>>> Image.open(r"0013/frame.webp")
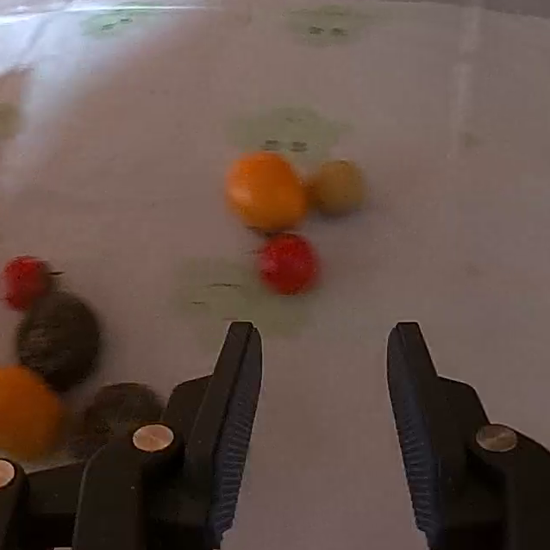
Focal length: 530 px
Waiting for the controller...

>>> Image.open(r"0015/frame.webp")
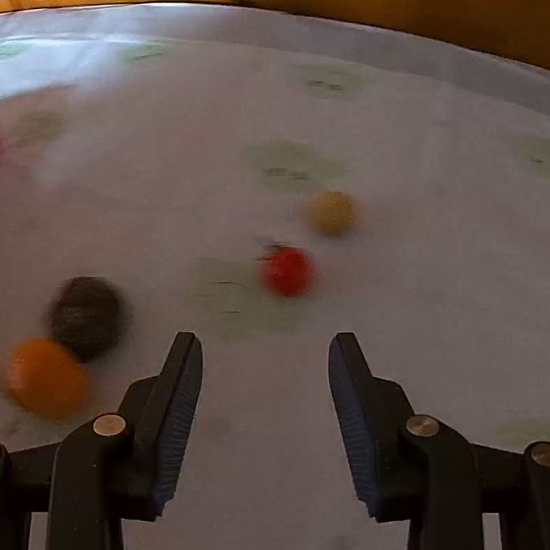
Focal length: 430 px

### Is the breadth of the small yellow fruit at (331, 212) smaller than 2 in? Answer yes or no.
Yes.

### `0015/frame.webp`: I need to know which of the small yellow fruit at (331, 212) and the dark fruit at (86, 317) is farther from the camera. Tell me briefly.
Probably the small yellow fruit.

